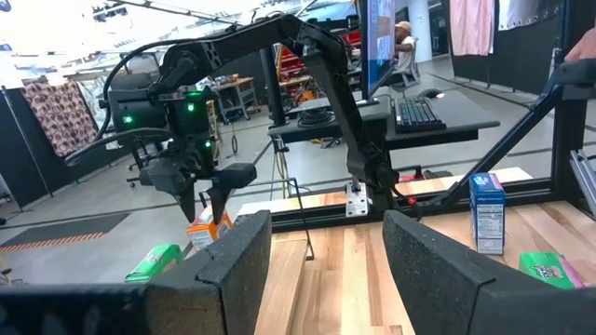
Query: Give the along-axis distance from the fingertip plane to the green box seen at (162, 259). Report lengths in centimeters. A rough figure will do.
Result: 26cm.
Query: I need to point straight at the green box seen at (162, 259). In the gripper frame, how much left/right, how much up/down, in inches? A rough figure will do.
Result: Shift 8in left and 8in down.
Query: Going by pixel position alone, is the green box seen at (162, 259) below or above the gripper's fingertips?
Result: In the picture, the green box seen at (162, 259) is below the gripper's fingertips.
